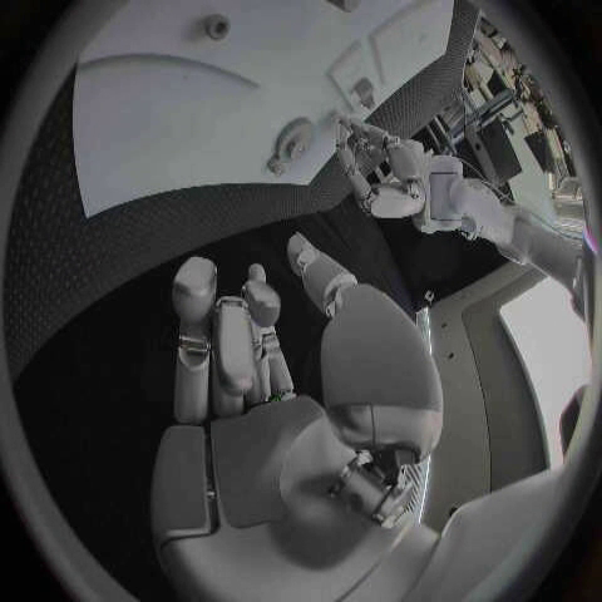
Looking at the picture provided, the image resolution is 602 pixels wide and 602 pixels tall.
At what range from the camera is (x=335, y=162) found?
1.160ft

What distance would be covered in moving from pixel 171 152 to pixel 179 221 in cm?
9.9

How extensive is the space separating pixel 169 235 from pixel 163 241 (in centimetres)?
1.2

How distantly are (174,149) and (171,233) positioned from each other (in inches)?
4.54

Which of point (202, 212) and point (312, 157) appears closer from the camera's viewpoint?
point (202, 212)

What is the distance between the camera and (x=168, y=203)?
0.498 ft

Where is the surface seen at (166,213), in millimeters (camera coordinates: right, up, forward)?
(-161, 86, 160)

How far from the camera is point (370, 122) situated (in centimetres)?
26.0

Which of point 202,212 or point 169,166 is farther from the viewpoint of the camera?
point 202,212

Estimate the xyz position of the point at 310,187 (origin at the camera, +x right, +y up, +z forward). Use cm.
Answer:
(3.6, 23.4, 39.8)

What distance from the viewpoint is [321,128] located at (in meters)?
0.209

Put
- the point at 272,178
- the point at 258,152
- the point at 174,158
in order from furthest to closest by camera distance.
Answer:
the point at 272,178
the point at 258,152
the point at 174,158

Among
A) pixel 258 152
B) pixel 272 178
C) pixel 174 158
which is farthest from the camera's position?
pixel 272 178

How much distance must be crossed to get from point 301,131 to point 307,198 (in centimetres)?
28.1

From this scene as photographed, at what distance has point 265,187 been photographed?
0.899 feet

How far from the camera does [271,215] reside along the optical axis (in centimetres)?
38.5

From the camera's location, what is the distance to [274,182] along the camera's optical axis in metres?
0.269

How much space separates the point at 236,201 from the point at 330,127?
0.184 metres

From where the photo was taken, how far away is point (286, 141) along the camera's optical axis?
0.180 m

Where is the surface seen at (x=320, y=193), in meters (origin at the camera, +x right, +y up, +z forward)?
(0.075, 0.268, 0.485)

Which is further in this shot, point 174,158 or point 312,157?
point 312,157

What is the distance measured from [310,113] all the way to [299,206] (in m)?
0.294

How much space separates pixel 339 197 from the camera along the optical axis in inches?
25.52
